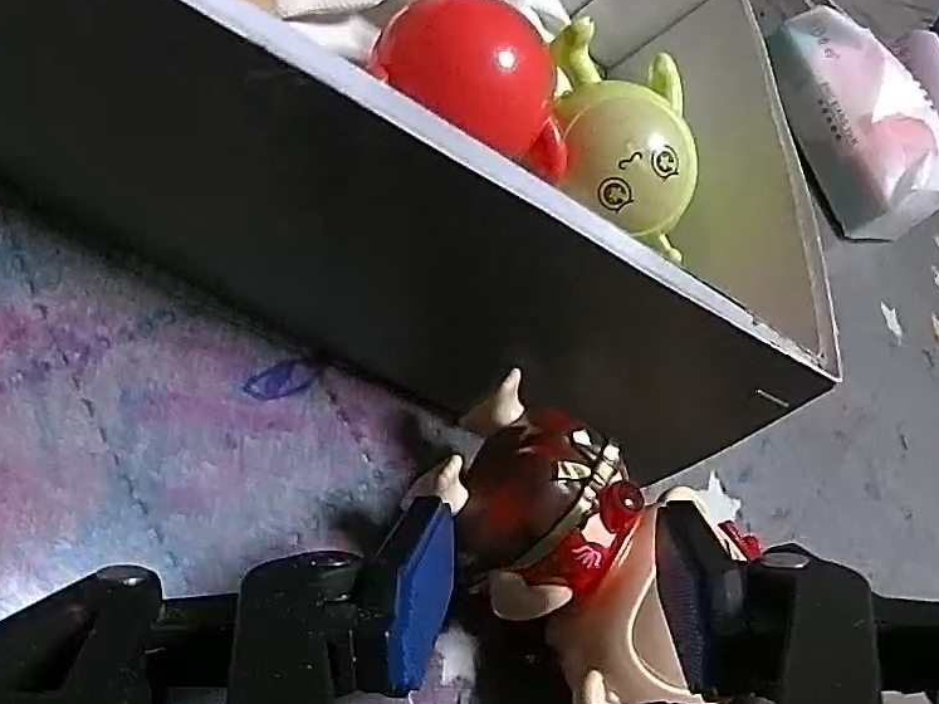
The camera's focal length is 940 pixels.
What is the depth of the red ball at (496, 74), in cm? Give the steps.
True span ≈ 4.8 cm
Edges: (399, 12), (554, 111)
Apparent span = √((554 - 399)² + (111 - 12)²) = 184 px
Distance from the camera = focal length · true span / apparent span = 940 · 4.8 / 184 = 24.5 cm
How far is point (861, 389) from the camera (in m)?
0.418
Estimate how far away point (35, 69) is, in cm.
14.4
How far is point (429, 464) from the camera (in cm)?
22.0
